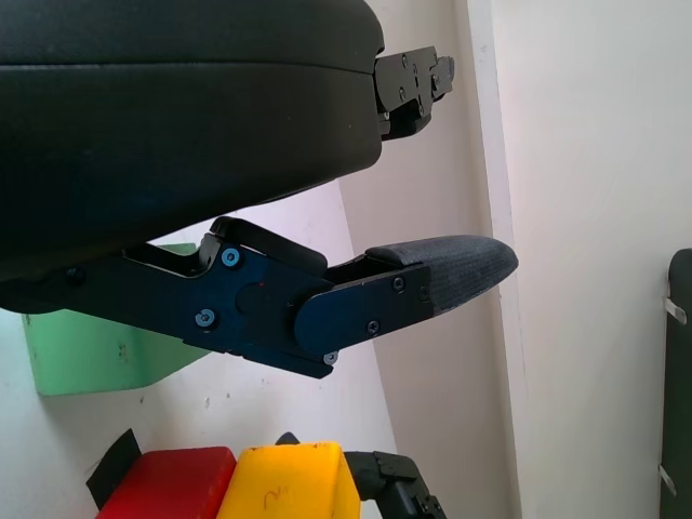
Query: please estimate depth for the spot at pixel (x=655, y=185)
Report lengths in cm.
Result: 39.2
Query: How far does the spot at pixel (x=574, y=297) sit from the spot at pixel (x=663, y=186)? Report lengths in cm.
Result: 13.2
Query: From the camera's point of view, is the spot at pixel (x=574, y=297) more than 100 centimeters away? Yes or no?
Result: no
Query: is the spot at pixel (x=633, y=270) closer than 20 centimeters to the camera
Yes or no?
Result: no
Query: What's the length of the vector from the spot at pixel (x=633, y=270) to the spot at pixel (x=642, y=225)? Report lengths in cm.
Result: 4.5
